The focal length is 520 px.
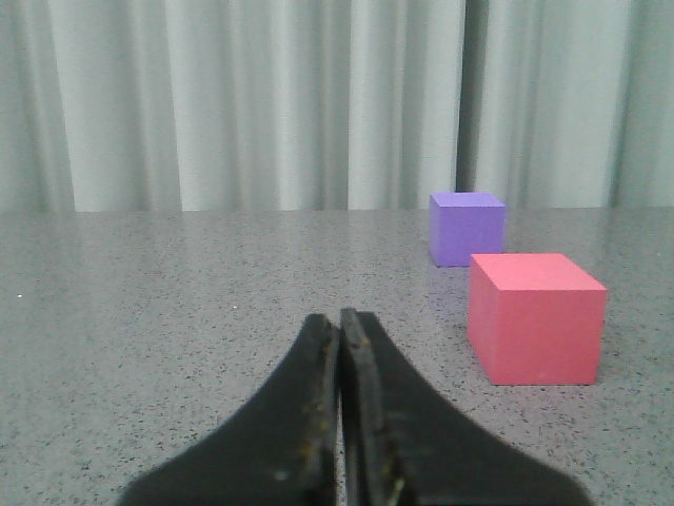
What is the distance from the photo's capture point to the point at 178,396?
29.7 cm

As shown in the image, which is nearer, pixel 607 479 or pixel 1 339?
pixel 607 479

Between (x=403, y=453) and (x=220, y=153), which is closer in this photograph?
(x=403, y=453)

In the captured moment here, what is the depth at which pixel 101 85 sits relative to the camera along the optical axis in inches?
27.10

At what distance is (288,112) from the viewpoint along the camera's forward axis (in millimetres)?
683

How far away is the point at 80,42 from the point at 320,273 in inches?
17.95

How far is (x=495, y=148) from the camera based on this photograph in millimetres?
700

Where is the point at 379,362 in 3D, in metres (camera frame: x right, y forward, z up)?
(0.007, 0.092, -0.024)

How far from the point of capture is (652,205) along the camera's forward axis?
0.740 metres

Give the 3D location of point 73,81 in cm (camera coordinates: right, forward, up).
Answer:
(-34.0, 66.9, 19.0)

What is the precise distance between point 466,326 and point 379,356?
0.984 ft

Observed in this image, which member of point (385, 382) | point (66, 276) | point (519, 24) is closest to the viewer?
point (385, 382)

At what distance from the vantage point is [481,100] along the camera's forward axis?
692 mm

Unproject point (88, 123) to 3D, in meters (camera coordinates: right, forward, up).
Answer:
(-0.331, 0.693, 0.141)

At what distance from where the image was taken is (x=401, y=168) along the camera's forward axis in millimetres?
739

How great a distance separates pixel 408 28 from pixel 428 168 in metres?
0.185

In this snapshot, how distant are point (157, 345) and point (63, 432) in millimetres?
92

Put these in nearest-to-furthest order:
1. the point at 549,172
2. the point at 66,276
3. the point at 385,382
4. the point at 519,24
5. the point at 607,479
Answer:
the point at 385,382 < the point at 607,479 < the point at 66,276 < the point at 519,24 < the point at 549,172

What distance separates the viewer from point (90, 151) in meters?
0.702

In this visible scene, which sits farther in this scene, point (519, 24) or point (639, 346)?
point (519, 24)

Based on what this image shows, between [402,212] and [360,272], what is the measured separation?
0.236m

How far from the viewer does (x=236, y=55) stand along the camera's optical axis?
2.280 ft

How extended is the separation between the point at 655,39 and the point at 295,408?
2.612ft
